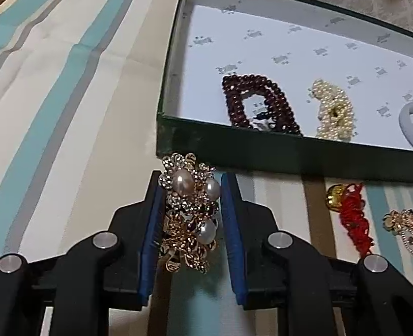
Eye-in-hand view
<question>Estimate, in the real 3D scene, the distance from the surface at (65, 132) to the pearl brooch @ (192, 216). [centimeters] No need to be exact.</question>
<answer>approximately 11 cm</answer>
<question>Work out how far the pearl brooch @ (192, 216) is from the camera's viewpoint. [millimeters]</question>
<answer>approximately 119 mm</answer>
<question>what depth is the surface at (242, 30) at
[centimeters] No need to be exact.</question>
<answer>approximately 28 cm</answer>
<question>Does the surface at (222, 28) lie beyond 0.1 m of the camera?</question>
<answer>yes</answer>
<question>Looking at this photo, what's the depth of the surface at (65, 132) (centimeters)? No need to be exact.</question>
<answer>approximately 18 cm</answer>
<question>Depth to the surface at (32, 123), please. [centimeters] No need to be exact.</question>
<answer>approximately 18 cm</answer>
